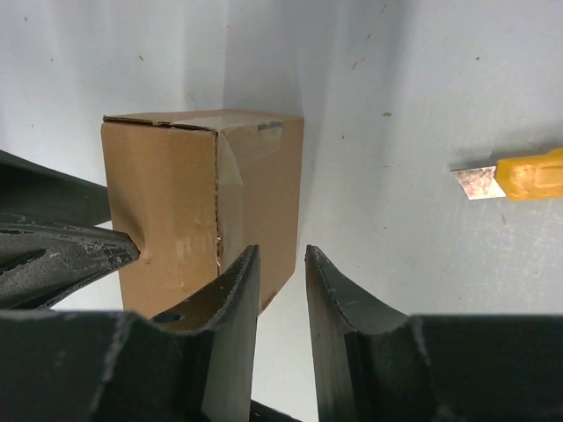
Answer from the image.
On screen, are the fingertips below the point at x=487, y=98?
Yes.
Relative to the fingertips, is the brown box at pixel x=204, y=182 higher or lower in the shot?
In the shot, the brown box at pixel x=204, y=182 appears higher than the fingertips.
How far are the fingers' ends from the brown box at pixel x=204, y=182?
From the fingertips, the distance to the brown box comes to 4 centimeters.
